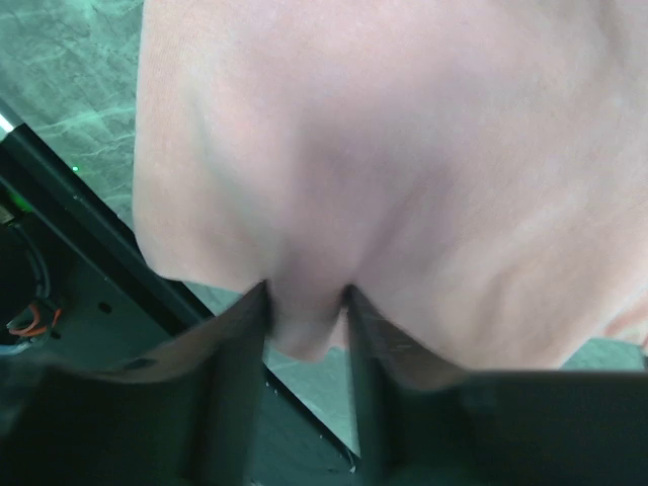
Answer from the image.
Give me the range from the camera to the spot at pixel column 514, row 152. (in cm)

11.1 centimetres

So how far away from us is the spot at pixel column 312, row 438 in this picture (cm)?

21.3 centimetres

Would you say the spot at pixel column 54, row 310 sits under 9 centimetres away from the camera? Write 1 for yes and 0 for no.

0

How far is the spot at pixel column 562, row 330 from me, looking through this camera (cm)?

13.7 centimetres

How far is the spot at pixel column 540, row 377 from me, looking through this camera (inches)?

1.3 inches

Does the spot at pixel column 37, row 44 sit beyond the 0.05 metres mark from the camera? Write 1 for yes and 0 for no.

1

